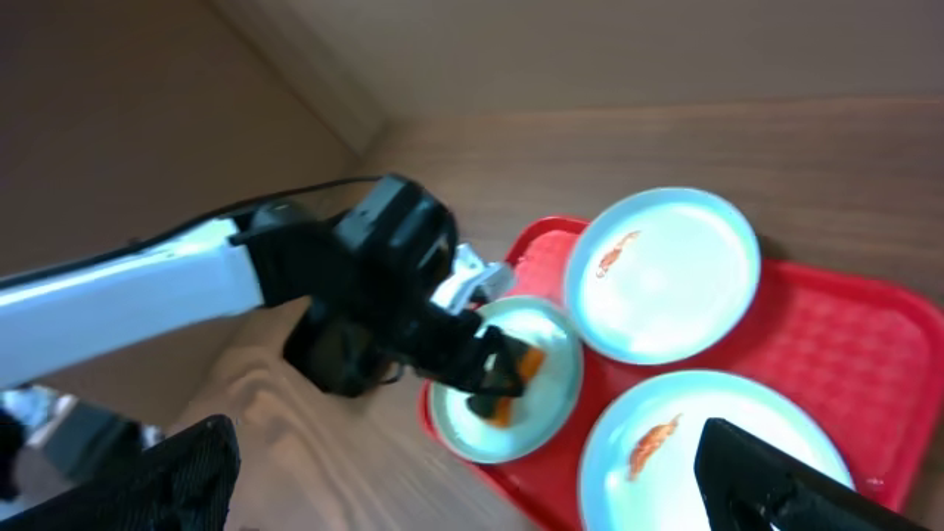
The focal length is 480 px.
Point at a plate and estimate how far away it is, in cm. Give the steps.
Position in the image: (654, 310)
Edge pixels: (574, 322), (749, 228)
Size in pixels = sqrt((749 - 574)^2 + (322 - 228)^2) = 199 px
Actual size: about 18.1 cm
Depth = focal length * actual size / size in pixels = 480 * 18.1 / 199 = 43.7 cm
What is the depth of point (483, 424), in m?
0.497
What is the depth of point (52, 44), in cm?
71.1
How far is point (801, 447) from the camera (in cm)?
33.3
